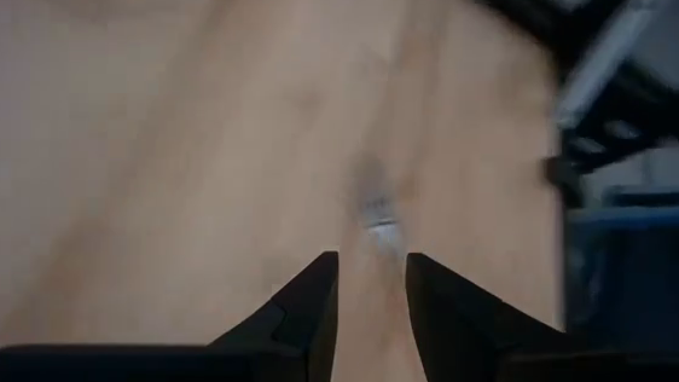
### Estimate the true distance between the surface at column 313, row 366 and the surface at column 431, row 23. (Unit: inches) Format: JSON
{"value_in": 15.3}

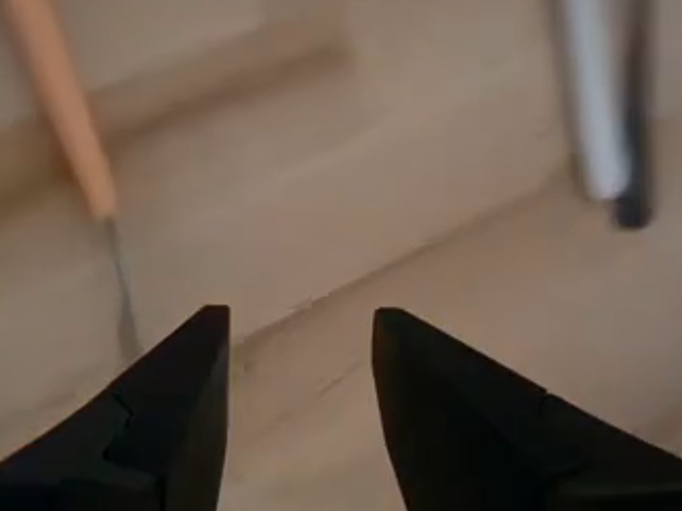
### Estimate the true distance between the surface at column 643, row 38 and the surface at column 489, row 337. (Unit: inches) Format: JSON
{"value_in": 5.6}

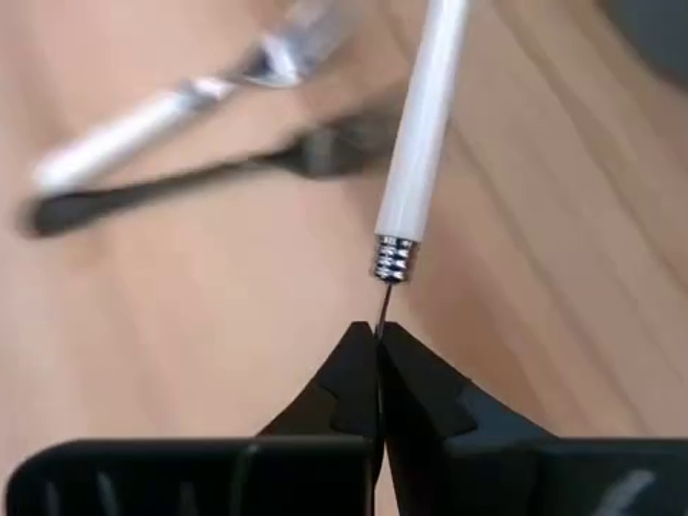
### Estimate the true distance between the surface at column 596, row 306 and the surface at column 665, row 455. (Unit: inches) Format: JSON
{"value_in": 6.0}

